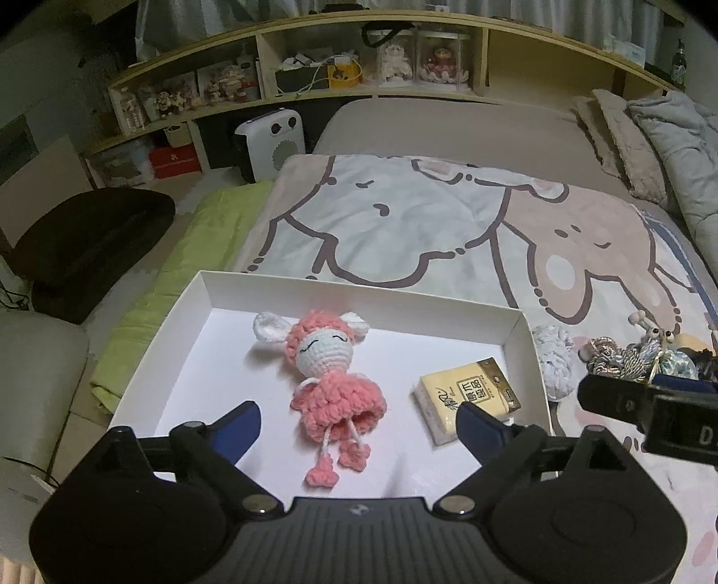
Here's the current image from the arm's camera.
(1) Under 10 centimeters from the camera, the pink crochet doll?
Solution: No.
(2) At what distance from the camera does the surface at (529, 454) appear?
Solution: That's 7.8 centimeters.
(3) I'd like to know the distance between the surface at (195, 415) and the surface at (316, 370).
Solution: My estimate is 11.5 centimeters.
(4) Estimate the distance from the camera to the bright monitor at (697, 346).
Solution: This image doesn't seem to have a bright monitor in it.
